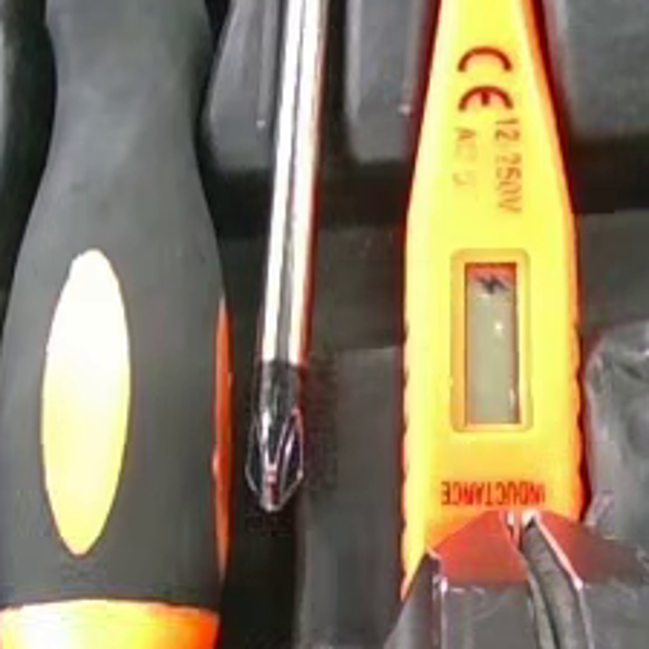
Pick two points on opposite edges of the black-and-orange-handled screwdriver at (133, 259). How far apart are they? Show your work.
True span ≈ 2.0 cm
Edge pixels: (18, 257), (217, 262)
Apparent span = √((217 − 18)² + (262 − 257)²) = 199 px
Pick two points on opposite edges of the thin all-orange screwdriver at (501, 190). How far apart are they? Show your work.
True span ≈ 1.5 cm
Edge pixels: (413, 189), (566, 192)
Apparent span = √((566 − 413)² + (192 − 189)²) = 153 px
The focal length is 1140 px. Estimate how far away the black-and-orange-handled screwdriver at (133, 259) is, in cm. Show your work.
Depth = focal length × true span / apparent span = 1140 × 2.0 / 199 = 11.5 cm
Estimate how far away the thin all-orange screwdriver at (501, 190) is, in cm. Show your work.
Depth = focal length × true span / apparent span = 1140 × 1.5 / 153 = 11.2 cm
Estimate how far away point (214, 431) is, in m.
0.116
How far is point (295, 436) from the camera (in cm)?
11.5
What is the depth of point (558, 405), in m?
0.108
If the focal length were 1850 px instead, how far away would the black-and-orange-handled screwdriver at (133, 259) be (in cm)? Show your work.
Depth = focal length × true span / apparent span = 1850 × 2.0 / 199 = 18.6 cm
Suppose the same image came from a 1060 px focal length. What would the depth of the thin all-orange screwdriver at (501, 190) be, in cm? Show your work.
Depth = focal length × true span / apparent span = 1060 × 1.5 / 153 = 10.4 cm
